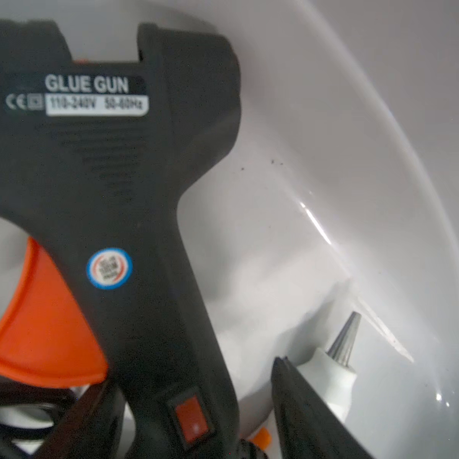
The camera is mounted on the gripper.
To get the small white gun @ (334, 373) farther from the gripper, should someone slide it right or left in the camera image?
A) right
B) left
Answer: A) right
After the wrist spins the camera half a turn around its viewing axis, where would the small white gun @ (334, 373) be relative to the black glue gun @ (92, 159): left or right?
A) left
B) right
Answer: A) left
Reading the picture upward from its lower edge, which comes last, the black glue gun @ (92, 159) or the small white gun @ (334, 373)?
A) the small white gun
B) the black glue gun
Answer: B) the black glue gun
